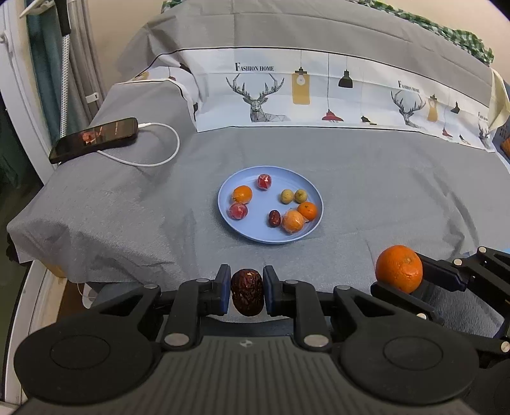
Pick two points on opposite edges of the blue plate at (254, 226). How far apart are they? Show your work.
True size ≈ 19.8 cm
Edges: (218, 205), (323, 205)
Size in the image = 323 - 218 = 105 px
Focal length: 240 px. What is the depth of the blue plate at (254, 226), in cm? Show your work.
Distance from the camera = focal length · true size / size in the image = 240 · 19.8 / 105 = 45.3 cm
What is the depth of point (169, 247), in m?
0.302
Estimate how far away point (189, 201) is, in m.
0.451
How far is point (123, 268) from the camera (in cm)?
27.4
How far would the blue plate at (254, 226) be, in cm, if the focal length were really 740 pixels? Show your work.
Distance from the camera = focal length · true size / size in the image = 740 · 19.8 / 105 = 139.5 cm
